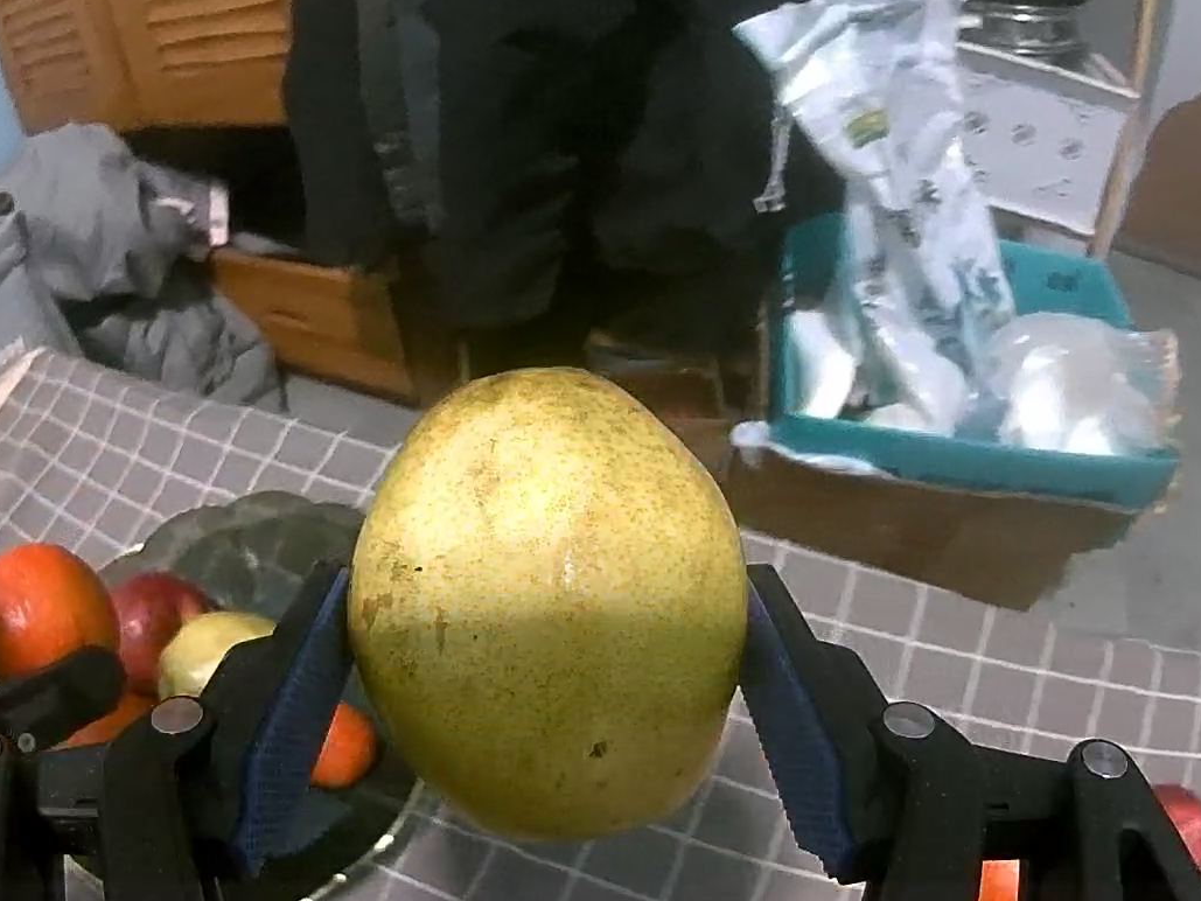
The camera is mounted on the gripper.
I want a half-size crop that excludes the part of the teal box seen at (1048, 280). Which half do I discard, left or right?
right
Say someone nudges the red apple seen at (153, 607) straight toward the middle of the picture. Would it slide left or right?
right
